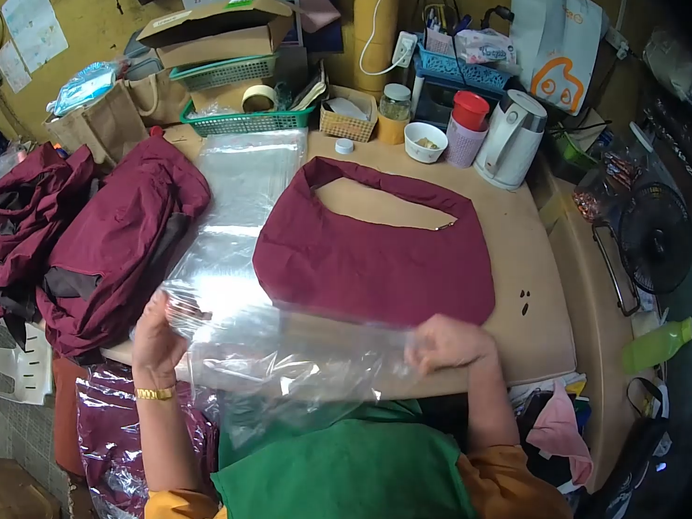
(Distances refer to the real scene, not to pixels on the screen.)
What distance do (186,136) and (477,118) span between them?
28.62 inches

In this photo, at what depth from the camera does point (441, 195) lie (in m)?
0.512

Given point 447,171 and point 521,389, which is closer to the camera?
point 521,389

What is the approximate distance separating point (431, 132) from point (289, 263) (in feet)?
1.533

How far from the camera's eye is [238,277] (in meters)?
0.454

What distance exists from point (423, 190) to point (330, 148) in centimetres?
25.4

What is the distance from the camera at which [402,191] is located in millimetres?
526

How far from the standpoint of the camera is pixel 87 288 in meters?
0.335

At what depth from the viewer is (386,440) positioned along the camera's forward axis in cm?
23.8

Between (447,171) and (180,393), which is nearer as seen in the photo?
(180,393)

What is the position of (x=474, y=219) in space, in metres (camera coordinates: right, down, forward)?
(0.242, -0.073, 0.494)

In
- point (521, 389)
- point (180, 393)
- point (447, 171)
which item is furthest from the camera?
point (447, 171)

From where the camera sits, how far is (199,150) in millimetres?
612

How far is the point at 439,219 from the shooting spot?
52.8cm

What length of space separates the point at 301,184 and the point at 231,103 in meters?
0.507

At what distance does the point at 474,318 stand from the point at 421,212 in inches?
8.81

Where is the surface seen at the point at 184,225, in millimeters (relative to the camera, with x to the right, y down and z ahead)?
(-282, -62, 447)

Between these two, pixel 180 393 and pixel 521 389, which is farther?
pixel 180 393

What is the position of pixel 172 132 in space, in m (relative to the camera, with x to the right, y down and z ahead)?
(-0.479, -0.368, 0.652)

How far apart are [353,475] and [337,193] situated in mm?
488

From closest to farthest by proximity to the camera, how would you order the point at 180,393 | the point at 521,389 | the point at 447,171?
1. the point at 521,389
2. the point at 180,393
3. the point at 447,171

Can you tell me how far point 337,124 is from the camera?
0.601 metres

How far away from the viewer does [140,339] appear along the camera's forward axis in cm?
25.6
